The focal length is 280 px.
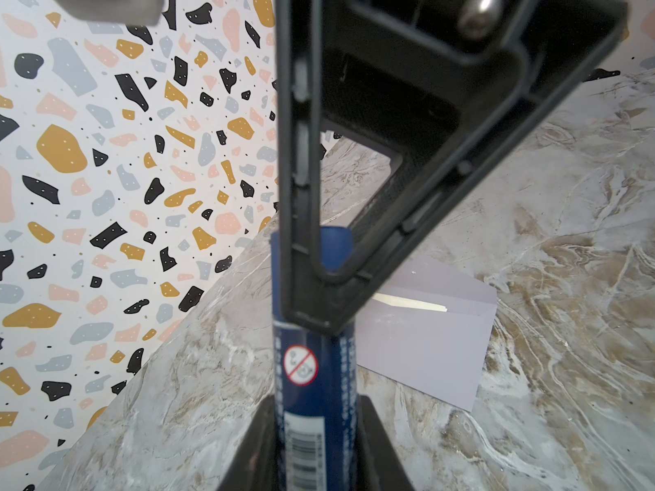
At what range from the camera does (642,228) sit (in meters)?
0.288

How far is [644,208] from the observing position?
0.989 ft

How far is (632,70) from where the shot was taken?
0.494 meters

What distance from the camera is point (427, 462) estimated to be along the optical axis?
23.5cm

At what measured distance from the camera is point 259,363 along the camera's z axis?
1.290ft

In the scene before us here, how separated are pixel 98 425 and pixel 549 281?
71.0 cm

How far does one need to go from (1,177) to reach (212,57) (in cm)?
40.2

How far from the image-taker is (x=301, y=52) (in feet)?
0.175

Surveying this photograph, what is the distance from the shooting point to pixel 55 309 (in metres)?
0.442

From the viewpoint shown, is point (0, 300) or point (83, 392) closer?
point (0, 300)

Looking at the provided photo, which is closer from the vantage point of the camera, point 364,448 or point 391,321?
point 364,448

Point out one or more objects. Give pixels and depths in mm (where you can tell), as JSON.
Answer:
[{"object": "envelope", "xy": [420, 348], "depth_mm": 304}, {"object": "letter", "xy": [409, 303], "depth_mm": 349}, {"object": "glue stick", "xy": [303, 369]}]

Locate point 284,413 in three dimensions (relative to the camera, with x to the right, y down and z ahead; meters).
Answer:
(-0.012, 0.044, 0.075)

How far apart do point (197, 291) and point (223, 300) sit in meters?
0.108

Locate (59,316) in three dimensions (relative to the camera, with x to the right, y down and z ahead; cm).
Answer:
(-45.5, 11.1, 44.7)

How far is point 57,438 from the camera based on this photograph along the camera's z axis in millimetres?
456

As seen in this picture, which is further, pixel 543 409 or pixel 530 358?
pixel 530 358

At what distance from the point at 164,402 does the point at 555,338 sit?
52.8cm
